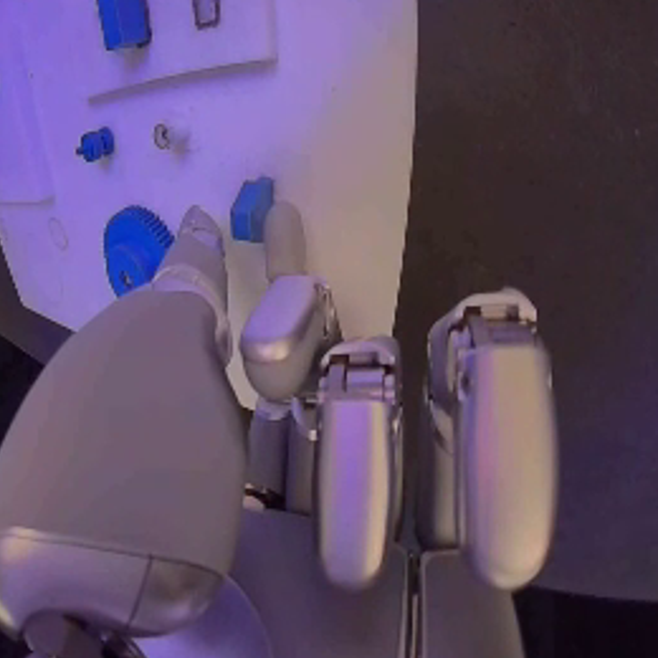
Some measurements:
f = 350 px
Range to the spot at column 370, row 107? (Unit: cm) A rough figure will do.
12
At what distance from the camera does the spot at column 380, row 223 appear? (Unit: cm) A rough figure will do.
14
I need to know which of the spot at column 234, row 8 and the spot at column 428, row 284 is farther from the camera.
spot at column 428, row 284
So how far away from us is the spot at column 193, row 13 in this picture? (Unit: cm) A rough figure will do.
11
